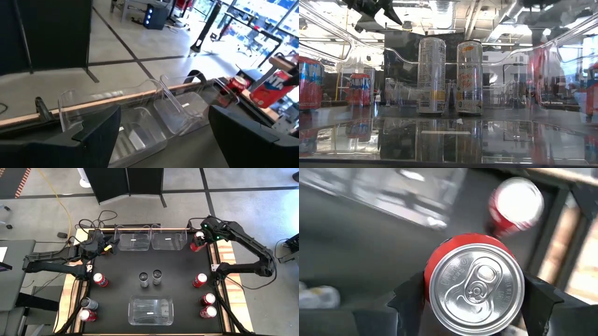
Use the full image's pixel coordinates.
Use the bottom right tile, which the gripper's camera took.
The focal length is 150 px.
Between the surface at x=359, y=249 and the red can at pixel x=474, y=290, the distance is 34 cm.
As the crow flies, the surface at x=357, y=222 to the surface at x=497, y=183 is 32 cm.
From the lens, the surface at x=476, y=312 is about 8 cm away.
